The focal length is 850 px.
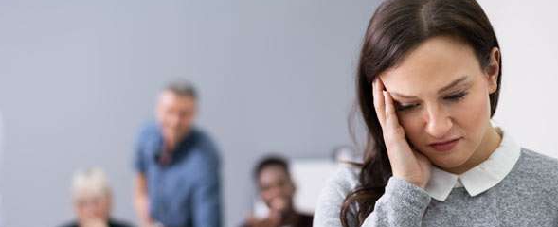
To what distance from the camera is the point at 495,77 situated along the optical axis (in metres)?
1.22

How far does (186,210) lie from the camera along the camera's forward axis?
4457mm

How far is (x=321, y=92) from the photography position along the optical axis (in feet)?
16.0

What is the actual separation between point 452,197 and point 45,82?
3505 millimetres

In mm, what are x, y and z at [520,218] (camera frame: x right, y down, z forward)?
(330, 143, 1177)

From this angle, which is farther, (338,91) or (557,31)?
(338,91)

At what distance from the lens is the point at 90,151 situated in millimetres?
4455

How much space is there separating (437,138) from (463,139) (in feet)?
0.13

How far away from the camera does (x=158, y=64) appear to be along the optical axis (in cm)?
460

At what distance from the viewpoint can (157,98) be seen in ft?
15.1

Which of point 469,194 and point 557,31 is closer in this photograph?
point 469,194

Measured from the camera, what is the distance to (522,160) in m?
1.24

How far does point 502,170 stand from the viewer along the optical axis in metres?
1.22

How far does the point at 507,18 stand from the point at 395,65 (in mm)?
1951

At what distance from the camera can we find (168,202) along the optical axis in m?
4.43

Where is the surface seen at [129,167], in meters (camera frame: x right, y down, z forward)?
(-0.80, 0.29, 4.51)

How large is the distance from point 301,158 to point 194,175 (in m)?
0.68

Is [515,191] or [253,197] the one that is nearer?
[515,191]

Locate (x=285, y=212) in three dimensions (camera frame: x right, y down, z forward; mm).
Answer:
(36, 532, 4564)

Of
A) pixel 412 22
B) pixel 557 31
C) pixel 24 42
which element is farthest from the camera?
pixel 24 42

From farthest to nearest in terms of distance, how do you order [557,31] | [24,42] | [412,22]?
1. [24,42]
2. [557,31]
3. [412,22]

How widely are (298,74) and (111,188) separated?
48.4 inches

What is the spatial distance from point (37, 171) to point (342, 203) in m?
3.39
